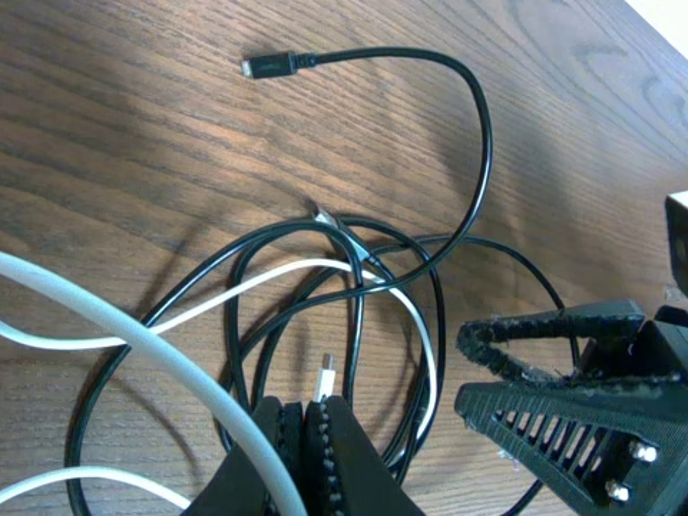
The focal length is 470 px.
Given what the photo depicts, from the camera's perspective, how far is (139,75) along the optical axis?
190 mm

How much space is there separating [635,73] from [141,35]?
0.524 m

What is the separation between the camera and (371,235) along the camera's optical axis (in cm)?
26.2

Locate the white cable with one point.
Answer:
(36, 277)

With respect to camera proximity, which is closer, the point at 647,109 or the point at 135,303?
the point at 135,303

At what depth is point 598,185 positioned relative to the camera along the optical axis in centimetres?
43.9

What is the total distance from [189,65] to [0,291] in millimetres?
123

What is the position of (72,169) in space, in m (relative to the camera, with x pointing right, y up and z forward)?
(-0.104, 0.034, 0.170)

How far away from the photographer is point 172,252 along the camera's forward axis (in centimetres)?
19.1

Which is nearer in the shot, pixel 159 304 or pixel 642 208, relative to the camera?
pixel 159 304

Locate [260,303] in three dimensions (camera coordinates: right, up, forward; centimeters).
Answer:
(-3.9, -2.1, 21.4)

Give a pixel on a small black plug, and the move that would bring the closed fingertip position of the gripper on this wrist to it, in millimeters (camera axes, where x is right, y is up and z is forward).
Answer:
(268, 65), offset (-28, 129, 132)

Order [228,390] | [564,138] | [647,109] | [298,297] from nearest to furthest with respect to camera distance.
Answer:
[228,390]
[298,297]
[564,138]
[647,109]

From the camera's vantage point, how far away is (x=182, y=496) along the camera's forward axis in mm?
182

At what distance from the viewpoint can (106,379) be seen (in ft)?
0.549

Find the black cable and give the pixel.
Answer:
[486,135]

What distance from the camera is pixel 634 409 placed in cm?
16.4

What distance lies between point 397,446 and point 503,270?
0.148 metres

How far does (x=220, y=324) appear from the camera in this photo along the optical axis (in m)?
0.201

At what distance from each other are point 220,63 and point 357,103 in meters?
0.084
